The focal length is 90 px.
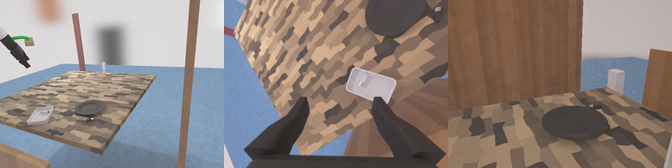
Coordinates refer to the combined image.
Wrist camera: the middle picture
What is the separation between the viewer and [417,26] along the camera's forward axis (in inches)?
12.35

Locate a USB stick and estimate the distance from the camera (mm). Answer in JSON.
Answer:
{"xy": [437, 14], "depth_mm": 287}

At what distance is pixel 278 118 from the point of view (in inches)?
71.26

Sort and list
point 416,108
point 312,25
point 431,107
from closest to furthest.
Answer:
1. point 312,25
2. point 431,107
3. point 416,108

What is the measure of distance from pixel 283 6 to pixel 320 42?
33.4 cm

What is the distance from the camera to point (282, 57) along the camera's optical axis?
0.55 metres

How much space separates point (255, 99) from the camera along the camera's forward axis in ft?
6.73

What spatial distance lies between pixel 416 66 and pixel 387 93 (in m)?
0.13

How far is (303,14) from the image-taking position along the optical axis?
479mm

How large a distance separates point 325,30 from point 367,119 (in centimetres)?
44.2

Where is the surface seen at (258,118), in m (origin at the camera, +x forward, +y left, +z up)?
(2.045, 1.699, -0.759)

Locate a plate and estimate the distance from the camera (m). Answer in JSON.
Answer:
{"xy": [393, 15], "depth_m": 0.334}

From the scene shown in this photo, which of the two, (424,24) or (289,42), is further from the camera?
(289,42)

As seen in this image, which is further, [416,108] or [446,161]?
[416,108]

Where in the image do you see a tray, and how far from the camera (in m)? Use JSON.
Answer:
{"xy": [370, 85], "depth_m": 0.375}

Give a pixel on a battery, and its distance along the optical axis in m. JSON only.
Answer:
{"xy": [363, 80], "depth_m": 0.371}

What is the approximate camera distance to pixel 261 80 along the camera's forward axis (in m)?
0.63

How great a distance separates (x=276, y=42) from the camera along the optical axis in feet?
1.84

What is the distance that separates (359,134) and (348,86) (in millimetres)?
719

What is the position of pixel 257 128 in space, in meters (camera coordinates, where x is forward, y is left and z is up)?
(2.079, 1.751, -0.999)

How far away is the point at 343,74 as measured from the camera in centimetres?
41.7
